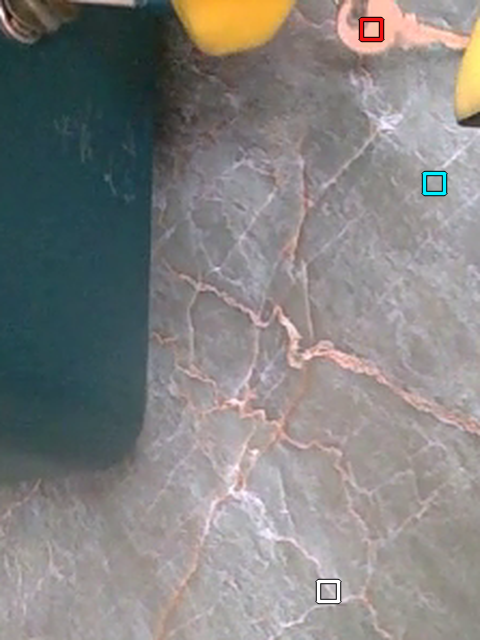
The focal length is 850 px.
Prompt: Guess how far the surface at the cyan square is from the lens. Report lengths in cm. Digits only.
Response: 17.4

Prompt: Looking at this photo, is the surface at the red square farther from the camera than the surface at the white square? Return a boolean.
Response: True

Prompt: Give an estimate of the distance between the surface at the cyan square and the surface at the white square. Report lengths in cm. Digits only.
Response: 8.1

